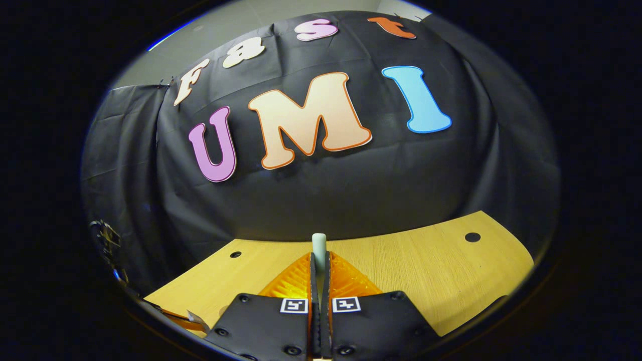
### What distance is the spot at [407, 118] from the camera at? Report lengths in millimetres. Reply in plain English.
394 mm.

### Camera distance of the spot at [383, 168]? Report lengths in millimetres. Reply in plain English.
That's 444 mm.

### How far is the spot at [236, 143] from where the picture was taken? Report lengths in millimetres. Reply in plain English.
Looks like 504 mm.

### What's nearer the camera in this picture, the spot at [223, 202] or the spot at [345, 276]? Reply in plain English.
Closer: the spot at [345, 276]

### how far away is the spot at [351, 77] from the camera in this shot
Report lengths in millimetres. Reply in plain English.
Its depth is about 394 mm.

